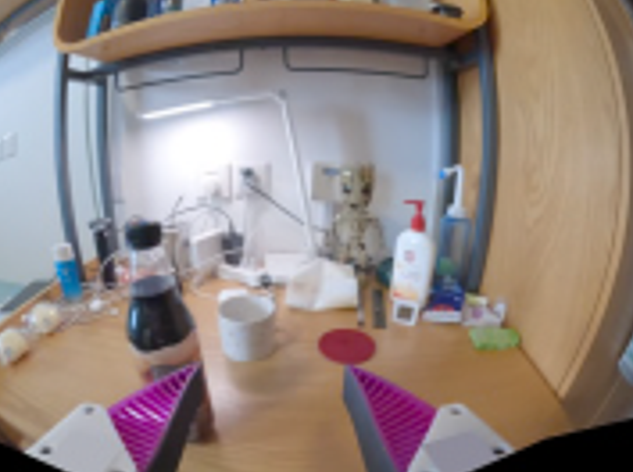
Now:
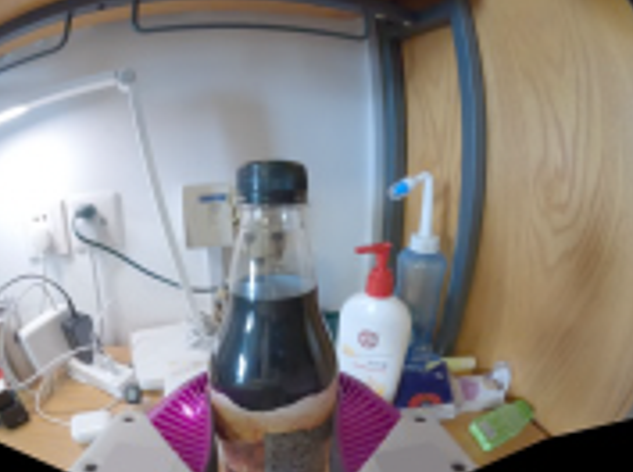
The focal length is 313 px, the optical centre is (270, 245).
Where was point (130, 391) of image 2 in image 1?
[265, 278]
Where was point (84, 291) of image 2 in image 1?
[238, 221]
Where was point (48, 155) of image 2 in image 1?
[221, 133]
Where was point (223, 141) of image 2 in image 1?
[338, 137]
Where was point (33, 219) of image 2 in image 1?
[206, 173]
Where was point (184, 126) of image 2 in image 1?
[314, 126]
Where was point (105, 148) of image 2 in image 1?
[262, 134]
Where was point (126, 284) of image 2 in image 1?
[267, 222]
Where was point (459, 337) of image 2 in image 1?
[480, 283]
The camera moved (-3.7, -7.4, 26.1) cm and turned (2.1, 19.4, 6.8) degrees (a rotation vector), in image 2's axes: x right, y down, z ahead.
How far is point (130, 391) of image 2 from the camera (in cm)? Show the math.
In image 1: (265, 278)
Lens distortion: too large to triangulate
Estimated depth: about 31.5 cm
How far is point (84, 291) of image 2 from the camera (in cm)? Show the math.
In image 1: (238, 221)
Lens distortion: too large to triangulate
Estimated depth: about 44.0 cm
